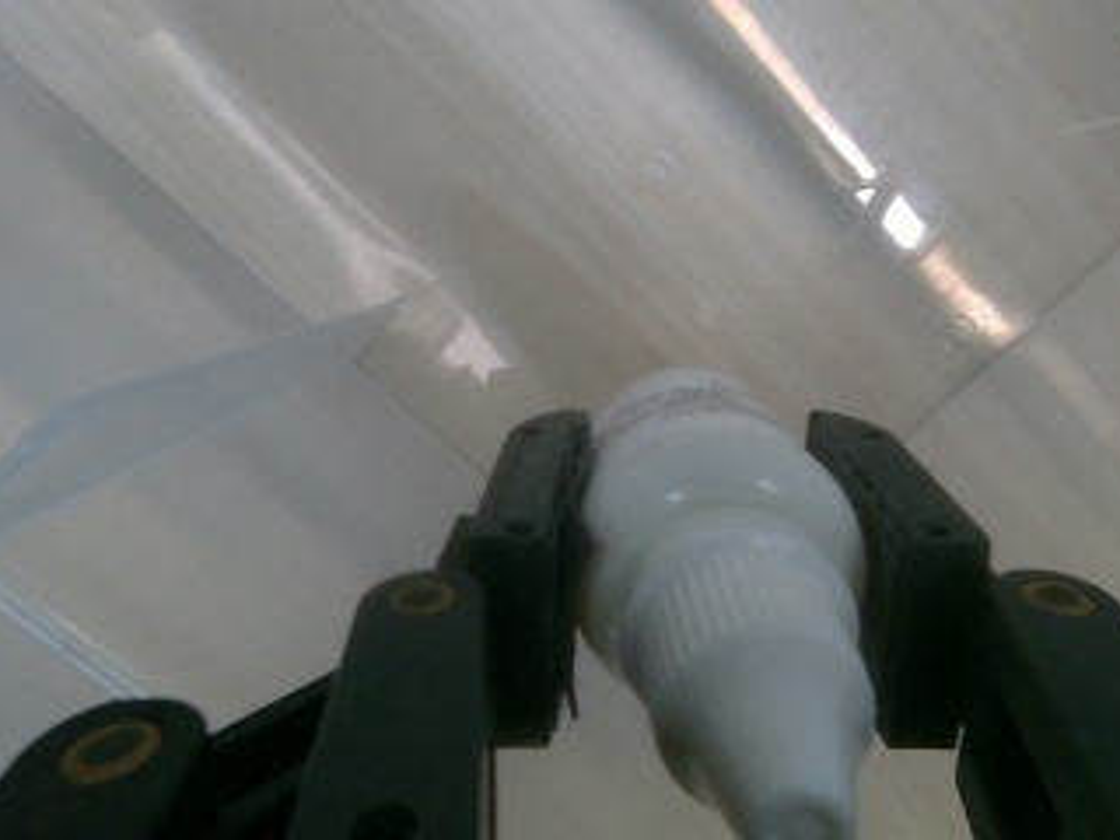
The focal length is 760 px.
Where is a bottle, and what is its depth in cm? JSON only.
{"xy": [722, 575], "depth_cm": 6.8}
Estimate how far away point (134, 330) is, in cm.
14.7
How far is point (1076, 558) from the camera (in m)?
0.16
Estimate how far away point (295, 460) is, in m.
0.15
